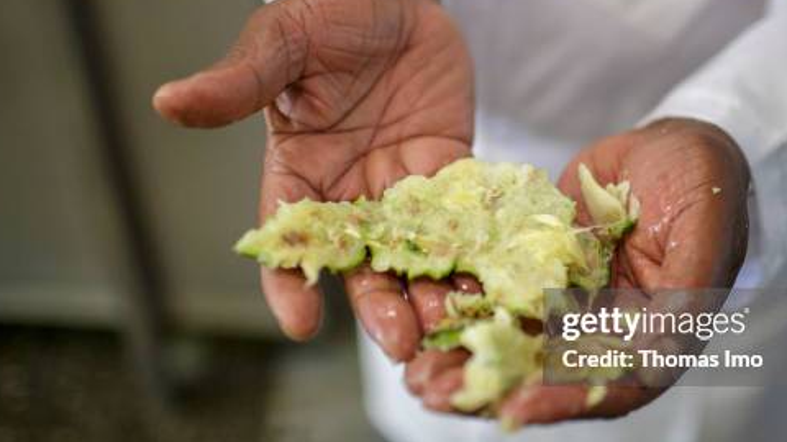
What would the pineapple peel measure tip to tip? 17.0 cm
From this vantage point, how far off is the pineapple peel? 59.5 cm
